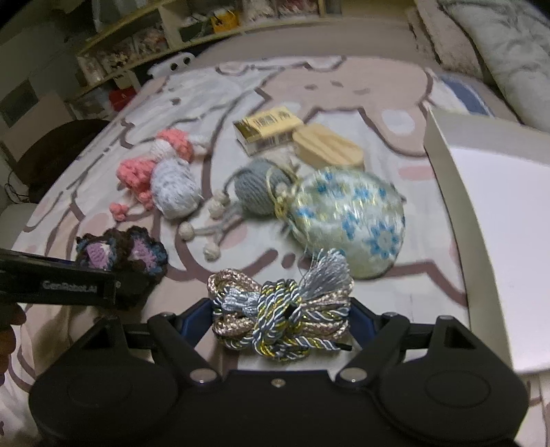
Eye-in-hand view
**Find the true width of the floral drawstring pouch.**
About 9.7 cm

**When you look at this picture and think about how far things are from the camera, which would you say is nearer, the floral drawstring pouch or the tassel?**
The tassel

